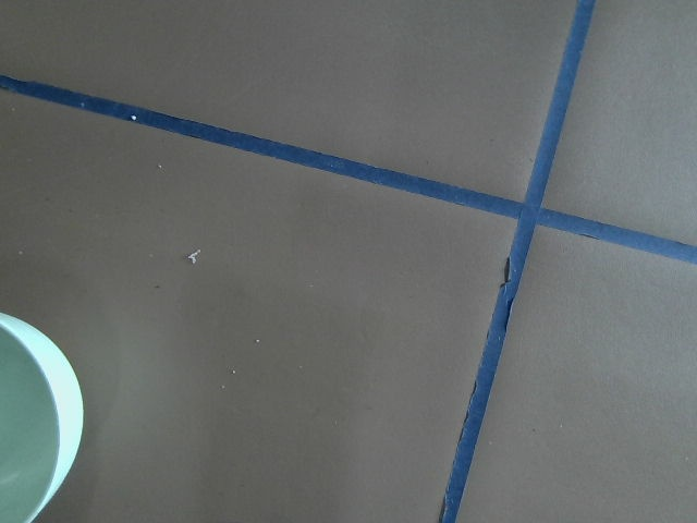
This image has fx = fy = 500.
How far off is the surface at (166,169) from whoever took this picture? -> 317 mm
How far off is the surface at (229,377) from whoever took this picture? -> 314 mm
How far off is the surface at (643,452) from whoever took this picture? -> 296 mm
